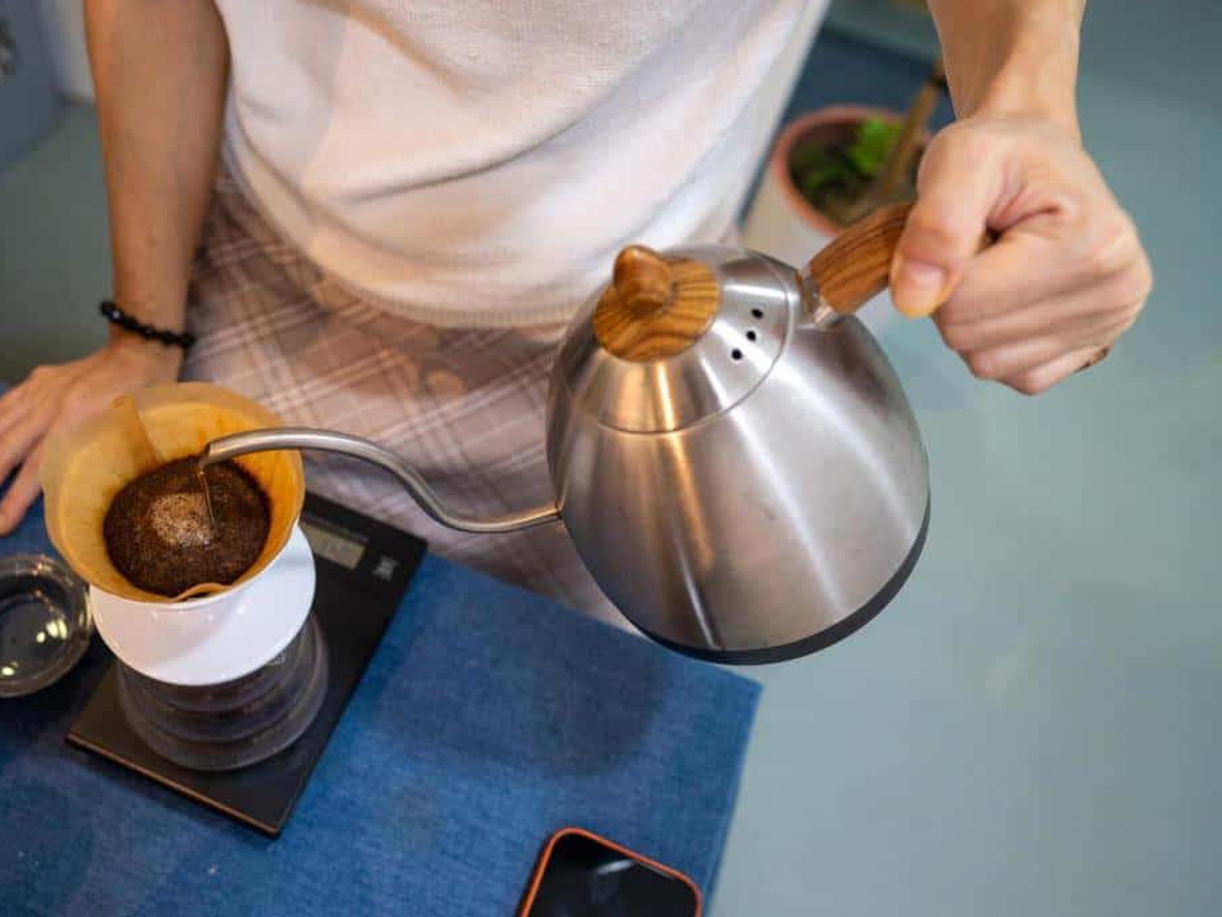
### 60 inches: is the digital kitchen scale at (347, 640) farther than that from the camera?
no

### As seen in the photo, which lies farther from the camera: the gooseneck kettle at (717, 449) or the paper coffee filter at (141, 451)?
the paper coffee filter

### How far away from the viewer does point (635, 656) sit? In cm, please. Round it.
around 61 centimeters

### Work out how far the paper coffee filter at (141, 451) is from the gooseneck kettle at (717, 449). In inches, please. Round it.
around 10 inches

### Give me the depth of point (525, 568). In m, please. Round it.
around 0.75 meters

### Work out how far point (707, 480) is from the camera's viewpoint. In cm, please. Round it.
around 41 centimeters

